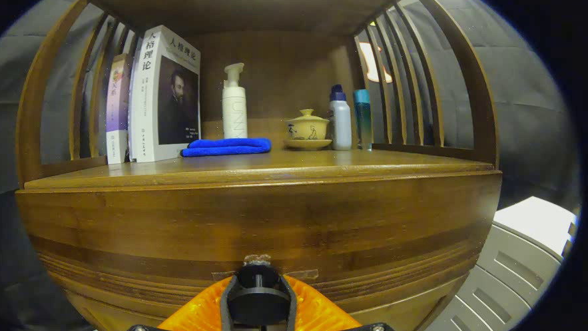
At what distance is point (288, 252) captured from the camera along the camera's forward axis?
136 millimetres

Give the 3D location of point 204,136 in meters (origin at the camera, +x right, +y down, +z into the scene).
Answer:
(-0.192, -0.078, 0.446)

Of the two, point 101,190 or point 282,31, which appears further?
point 282,31

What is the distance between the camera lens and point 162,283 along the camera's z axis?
0.406 feet

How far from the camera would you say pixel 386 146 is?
41.7 centimetres

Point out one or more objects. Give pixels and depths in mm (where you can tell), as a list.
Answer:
- folded blue cloth (227, 146): 319 mm
- countertop (259, 170): 134 mm
- saucer (308, 145): 369 mm
- white pump bottle (234, 104): 355 mm
- white slatted chair (505, 274)
- round black knob (258, 300): 96 mm

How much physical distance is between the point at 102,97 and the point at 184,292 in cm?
36.2

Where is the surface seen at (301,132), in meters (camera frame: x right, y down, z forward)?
(0.013, -0.065, 0.367)

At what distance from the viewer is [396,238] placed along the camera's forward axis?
147mm

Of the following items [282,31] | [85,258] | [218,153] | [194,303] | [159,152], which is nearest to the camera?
[194,303]

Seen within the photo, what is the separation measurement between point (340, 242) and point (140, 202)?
0.14 meters

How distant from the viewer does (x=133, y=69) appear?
253 millimetres

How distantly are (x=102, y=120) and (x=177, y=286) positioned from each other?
0.33 metres

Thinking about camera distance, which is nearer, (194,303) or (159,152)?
(194,303)

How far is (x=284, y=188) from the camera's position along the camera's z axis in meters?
0.13

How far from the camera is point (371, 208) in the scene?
5.53 inches

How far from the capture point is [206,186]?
12.5 centimetres
